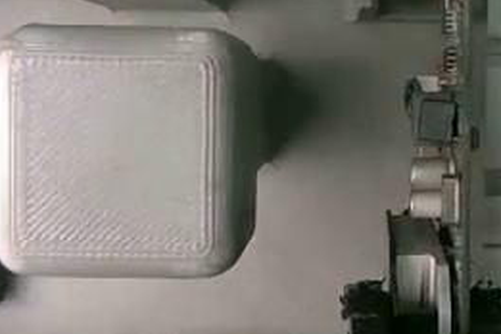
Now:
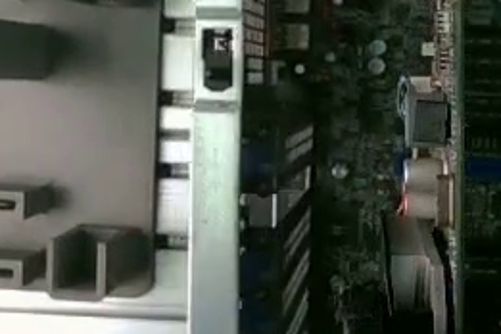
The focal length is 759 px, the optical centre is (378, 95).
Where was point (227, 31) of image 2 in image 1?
out of view
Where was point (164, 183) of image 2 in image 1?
out of view
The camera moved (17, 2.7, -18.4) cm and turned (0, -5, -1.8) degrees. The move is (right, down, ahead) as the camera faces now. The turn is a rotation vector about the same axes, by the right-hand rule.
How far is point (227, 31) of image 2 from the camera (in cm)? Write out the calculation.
Same point in image 1: out of view, so can't triangulate
Depth ≈ 24.2 cm
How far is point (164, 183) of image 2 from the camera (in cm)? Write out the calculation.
Same point in image 1: out of view, so can't triangulate
Depth ≈ 41.6 cm
